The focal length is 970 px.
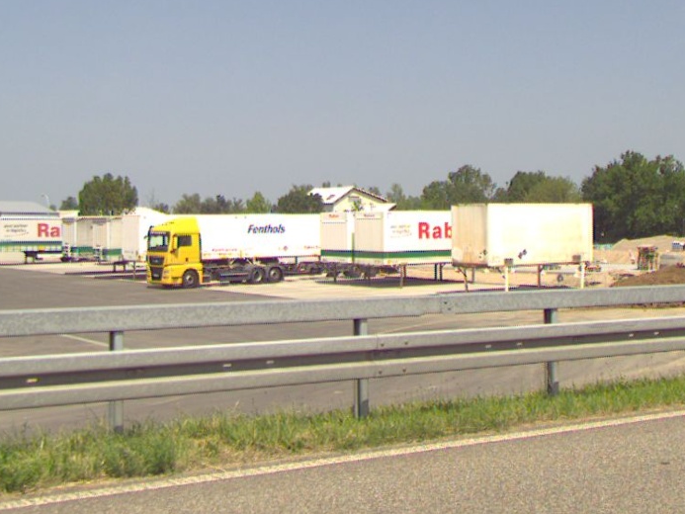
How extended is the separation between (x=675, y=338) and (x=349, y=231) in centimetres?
4618

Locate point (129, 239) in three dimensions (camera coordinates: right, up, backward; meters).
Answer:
(-13.48, 1.08, -60.70)

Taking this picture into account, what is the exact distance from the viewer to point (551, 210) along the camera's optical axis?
4868cm

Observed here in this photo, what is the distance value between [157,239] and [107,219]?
35.1 feet

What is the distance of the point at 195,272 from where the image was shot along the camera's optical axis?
2138 inches

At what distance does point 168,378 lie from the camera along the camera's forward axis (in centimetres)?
632

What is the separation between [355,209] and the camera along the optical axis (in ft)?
178

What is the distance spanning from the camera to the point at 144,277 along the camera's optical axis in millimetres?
54886

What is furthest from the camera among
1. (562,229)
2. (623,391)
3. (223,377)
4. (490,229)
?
(562,229)

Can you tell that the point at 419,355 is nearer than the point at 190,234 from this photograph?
Yes

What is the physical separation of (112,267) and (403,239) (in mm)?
21577

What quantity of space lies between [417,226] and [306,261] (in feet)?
32.1

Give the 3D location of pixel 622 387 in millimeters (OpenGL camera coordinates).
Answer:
(2226, -996, -8041)

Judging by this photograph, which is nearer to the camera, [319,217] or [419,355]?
[419,355]

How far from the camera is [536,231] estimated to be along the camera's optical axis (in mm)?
48093

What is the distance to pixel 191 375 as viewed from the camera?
640 centimetres

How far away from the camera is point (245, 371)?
6.63 m

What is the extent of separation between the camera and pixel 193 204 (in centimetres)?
6259

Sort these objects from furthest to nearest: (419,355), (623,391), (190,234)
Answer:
(190,234)
(623,391)
(419,355)

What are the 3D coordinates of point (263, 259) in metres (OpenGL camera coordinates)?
(-4.79, -0.11, -57.53)

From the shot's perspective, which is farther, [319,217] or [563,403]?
[319,217]

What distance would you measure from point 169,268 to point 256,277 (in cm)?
480

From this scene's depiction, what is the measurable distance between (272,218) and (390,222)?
15233 mm
